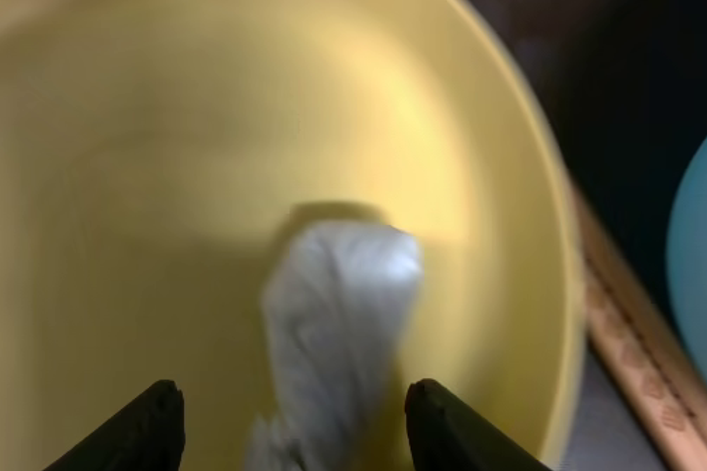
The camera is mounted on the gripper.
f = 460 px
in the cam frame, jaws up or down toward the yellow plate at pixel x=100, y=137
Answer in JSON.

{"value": "up"}

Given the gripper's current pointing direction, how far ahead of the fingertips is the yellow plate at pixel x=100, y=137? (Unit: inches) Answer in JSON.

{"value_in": 2.2}

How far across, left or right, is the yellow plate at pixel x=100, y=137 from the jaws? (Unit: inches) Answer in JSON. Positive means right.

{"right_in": -2.1}

